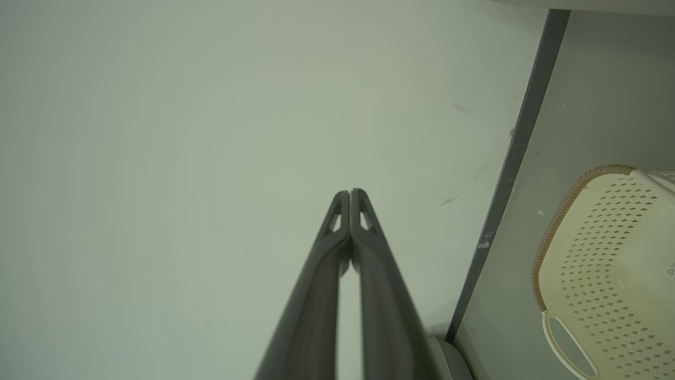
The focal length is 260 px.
Please compare the surface at (72, 297) and the surface at (611, 138) and say which is nearer to the camera. the surface at (611, 138)
Please compare the surface at (579, 151) and the surface at (626, 227) and say which is nearer to the camera. the surface at (626, 227)
Distance of the surface at (435, 42) from the lens? 466 mm
